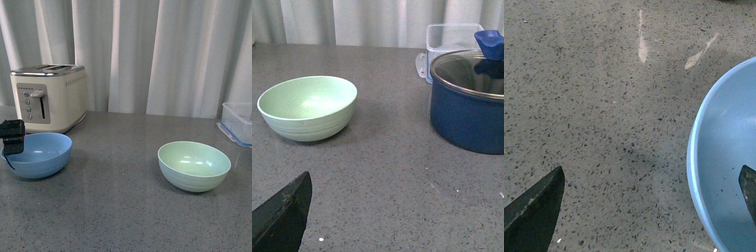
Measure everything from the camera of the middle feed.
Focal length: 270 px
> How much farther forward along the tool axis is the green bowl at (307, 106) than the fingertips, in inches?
about 12 inches
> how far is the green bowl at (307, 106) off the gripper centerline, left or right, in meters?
0.15 meters left
